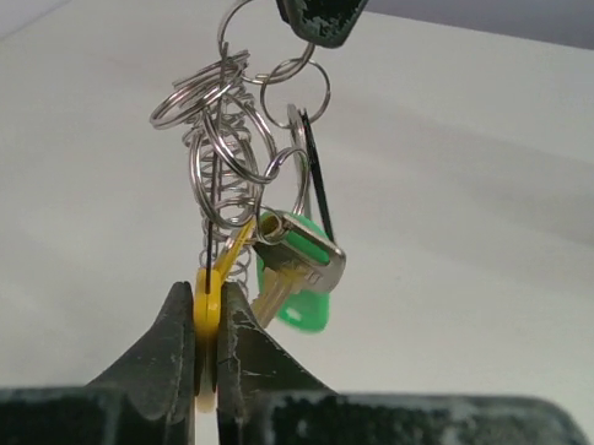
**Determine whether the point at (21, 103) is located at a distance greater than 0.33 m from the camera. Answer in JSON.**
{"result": true}

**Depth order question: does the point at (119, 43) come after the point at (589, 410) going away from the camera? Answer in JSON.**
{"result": true}

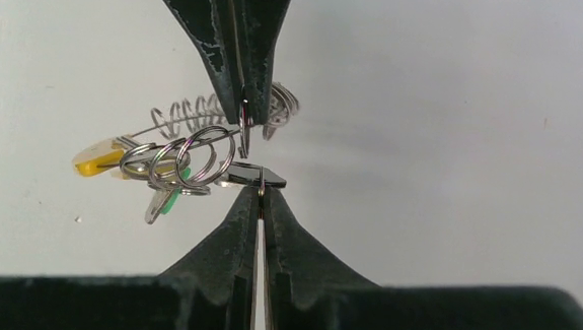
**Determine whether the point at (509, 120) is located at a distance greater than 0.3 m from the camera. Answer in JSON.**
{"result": true}

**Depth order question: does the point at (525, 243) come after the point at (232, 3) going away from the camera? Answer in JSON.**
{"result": true}

